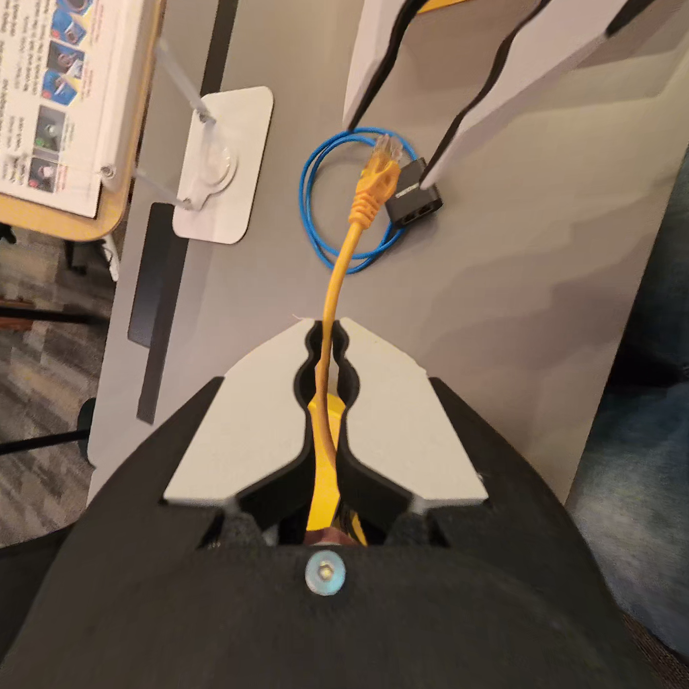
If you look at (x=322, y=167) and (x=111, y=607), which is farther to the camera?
(x=322, y=167)

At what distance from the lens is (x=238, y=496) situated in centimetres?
6.2

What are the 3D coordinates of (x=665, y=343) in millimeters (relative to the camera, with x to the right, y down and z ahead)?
(313, 0, 337)

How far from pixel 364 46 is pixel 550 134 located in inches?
11.44

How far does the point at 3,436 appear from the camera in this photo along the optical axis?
7.505 ft

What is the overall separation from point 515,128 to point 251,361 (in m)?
0.375

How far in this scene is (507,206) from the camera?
0.333 m

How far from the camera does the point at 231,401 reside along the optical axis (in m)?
0.084

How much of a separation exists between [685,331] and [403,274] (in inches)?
10.40

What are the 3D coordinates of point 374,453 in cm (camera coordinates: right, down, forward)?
(0.6, 2.4, 7.2)

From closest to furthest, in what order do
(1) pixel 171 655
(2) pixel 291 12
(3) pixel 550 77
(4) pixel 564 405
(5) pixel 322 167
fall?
(1) pixel 171 655 < (3) pixel 550 77 < (4) pixel 564 405 < (5) pixel 322 167 < (2) pixel 291 12

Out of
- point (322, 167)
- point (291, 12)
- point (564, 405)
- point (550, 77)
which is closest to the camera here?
point (550, 77)

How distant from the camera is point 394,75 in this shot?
38.7 centimetres

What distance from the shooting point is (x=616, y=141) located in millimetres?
299

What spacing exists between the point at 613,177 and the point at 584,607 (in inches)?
14.48

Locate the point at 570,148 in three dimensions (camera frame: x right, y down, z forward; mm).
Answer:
(206, -180, 313)

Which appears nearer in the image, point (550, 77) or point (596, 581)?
point (596, 581)

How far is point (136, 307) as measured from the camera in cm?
57.9

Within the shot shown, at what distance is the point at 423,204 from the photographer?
332 millimetres

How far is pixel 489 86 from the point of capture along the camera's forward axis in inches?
4.62

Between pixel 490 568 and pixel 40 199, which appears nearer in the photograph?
pixel 490 568

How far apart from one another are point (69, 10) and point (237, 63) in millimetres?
236

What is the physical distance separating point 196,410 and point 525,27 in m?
0.150
